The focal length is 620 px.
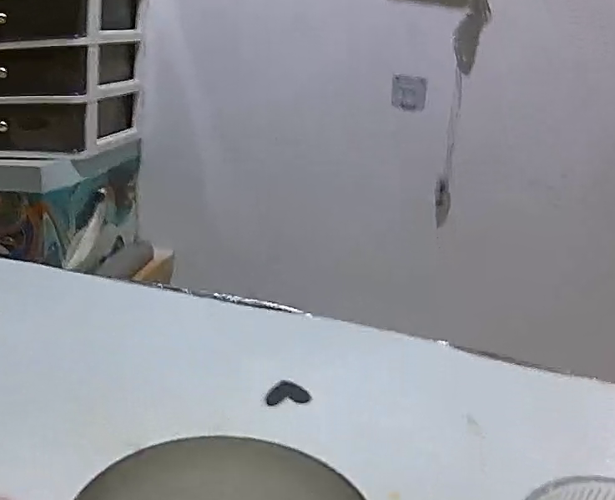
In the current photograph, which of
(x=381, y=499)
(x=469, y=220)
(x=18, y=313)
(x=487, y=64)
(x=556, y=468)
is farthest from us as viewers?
(x=469, y=220)

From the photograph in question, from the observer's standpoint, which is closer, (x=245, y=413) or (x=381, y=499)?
(x=381, y=499)

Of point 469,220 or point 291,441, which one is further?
point 469,220

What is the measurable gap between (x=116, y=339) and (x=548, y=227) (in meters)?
0.805

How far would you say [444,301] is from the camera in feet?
3.562

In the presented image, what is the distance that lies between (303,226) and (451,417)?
0.746m

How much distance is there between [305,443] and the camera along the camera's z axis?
1.104ft

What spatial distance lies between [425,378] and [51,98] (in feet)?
2.421

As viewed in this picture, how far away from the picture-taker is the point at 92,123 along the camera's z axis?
3.022 ft

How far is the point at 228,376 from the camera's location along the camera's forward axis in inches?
15.46

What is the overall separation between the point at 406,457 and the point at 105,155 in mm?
822

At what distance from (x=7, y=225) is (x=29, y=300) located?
48.4 centimetres

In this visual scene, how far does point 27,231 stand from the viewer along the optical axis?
875 mm

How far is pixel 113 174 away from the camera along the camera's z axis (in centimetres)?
103.3

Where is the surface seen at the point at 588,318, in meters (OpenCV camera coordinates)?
(0.506, 0.100, 1.032)

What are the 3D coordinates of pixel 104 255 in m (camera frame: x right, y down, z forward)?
(-0.350, 0.003, 1.043)

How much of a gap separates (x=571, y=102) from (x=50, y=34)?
2.650 feet

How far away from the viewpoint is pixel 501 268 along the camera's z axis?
104.7 cm

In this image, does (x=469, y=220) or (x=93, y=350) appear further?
(x=469, y=220)

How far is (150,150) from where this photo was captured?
1.116m

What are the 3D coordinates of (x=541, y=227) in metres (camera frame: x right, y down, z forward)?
(0.397, -0.052, 1.006)

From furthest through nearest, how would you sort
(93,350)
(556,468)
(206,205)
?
(206,205) → (93,350) → (556,468)

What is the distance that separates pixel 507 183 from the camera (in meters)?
1.000
